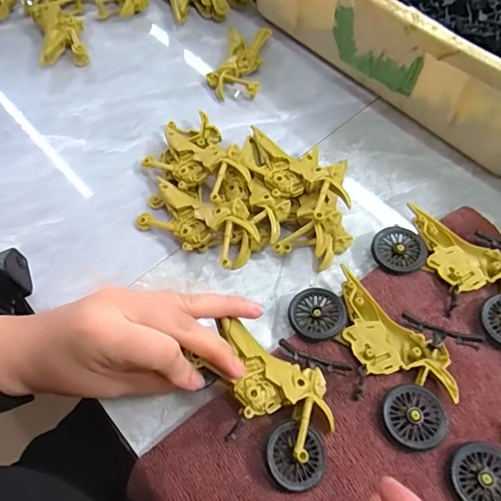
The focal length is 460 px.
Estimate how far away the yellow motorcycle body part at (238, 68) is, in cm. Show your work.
Edge pixels: (256, 32), (255, 96)
True size ~ 6.3 cm
Apparent size = sqrt((256 - 255)**2 + (96 - 32)**2) = 64 px
Depth = focal length * true size / apparent size = 460 * 6.3 / 64 = 45.3 cm
